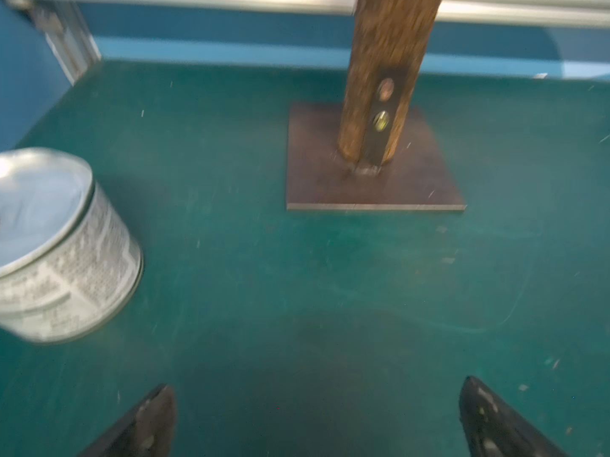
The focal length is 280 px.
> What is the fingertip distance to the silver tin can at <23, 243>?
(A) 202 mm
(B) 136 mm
B
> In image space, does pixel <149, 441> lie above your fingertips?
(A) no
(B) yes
A
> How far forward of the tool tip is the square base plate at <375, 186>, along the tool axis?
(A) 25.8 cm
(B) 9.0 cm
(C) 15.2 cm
C
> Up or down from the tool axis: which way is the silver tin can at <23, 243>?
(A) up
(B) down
A
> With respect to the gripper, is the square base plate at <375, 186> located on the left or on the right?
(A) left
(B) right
B
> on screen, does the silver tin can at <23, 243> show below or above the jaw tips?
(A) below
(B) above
B
